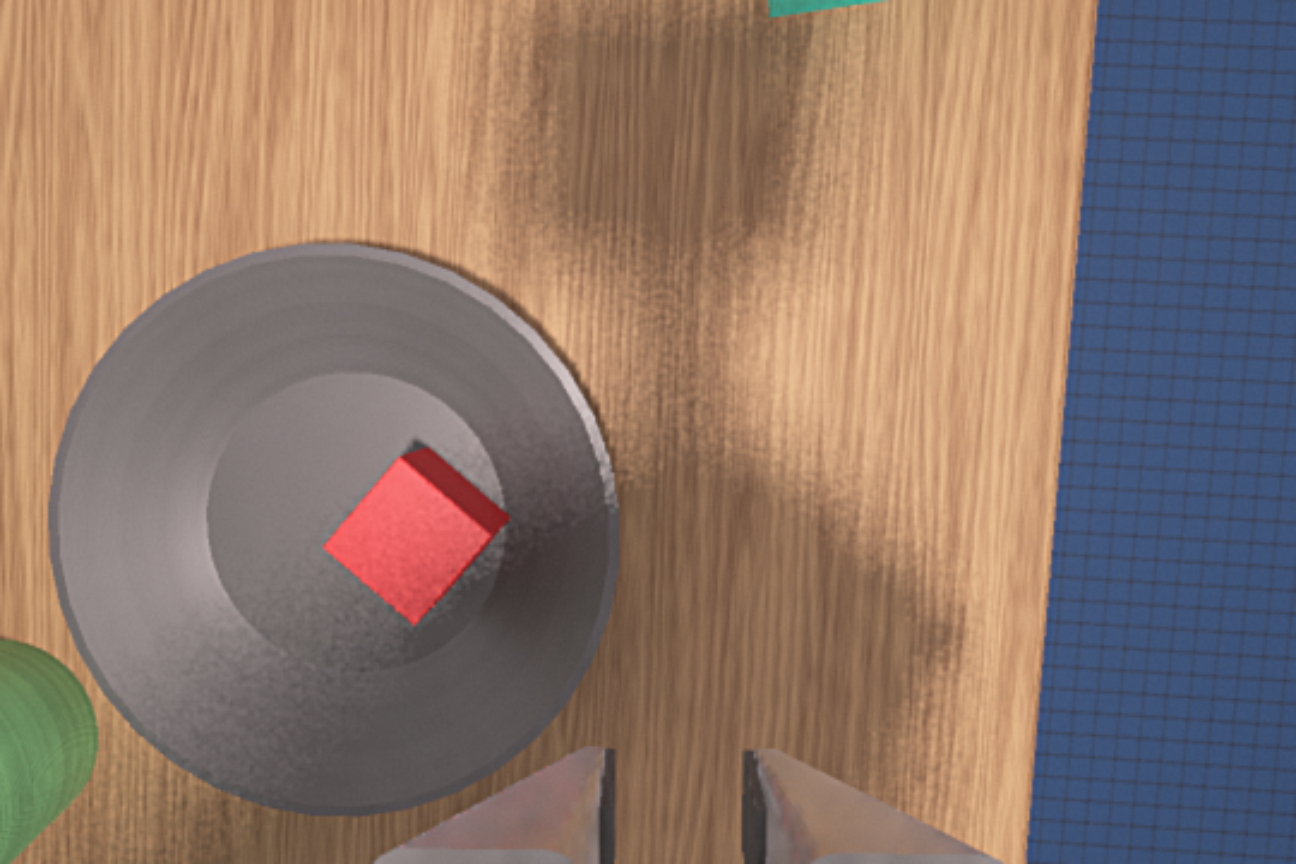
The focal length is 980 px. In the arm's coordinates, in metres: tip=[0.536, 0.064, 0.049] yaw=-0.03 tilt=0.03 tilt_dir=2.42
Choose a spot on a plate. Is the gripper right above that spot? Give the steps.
Plate: at (253, 495)
Spot straight below the gripper: (677, 620)
Offset right in the image ≈ -0.125 m
Offset up in the image ≈ 0.036 m
Image right, in the arm's axes = (cos(yaw), sin(yaw)) = (cos(-0.03), sin(-0.03)) = (1.000, -0.030)
Image up, in the arm's axes = (-sin(yaw), cos(yaw)) = (0.030, 1.000)
Move = offset right × image right + offset up × image up = -0.125 × (1.000, -0.030) + 0.036 × (0.030, 1.000) = (-0.124, 0.040) m
Target = tip + move = (0.536, 0.064) + (-0.124, 0.040) = (0.412, 0.104) m
Length of the move = √((-0.124)² + 0.040²) = 0.130 m
Lined up (within 0.02 m)? 0.130 ≥ 0.02, so no
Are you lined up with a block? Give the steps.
Block: at (416, 531)
Spot straight below the gripper: (677, 620)
Offset right in the image ≈ -0.068 m
Offset up in the image ≈ 0.032 m
Image right, in the arm's axes = (cos(yaw), sin(yaw)) = (cos(-0.03), sin(-0.03)) = (1.000, -0.030)
Image up, in the arm's axes = (-sin(yaw), cos(yaw)) = (0.030, 1.000)
Move = offset right × image right + offset up × image up = -0.068 × (1.000, -0.030) + 0.032 × (0.030, 1.000) = (-0.067, 0.034) m
Target = tip + move = (0.536, 0.064) + (-0.067, 0.034) = (0.469, 0.098) m
Length of the move = √((-0.067)² + 0.034²) = 0.075 m
Lined up (within 0.02 m)? 0.075 ≥ 0.02, so no
